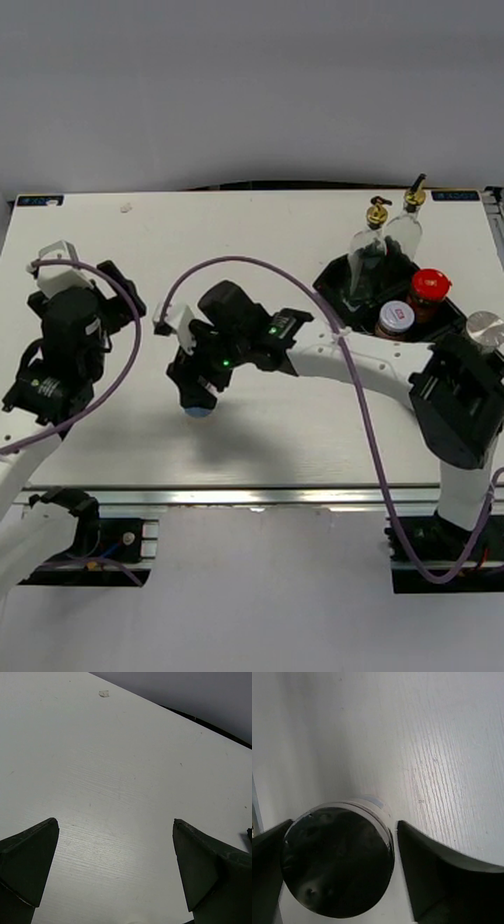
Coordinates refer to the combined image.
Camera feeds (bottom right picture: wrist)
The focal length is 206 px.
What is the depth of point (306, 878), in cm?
10.0
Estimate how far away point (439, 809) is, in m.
0.230
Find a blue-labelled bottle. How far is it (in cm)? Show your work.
Location: (338, 861)
Edges: (281, 867), (394, 853)
Apparent size = sqrt((394 - 281)**2 + (867 - 853)**2) = 114 px
True size ~ 5.6 cm
Distance from the camera = focal length * true size / apparent size = 206 * 5.6 / 114 = 10.1 cm
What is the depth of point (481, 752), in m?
0.219
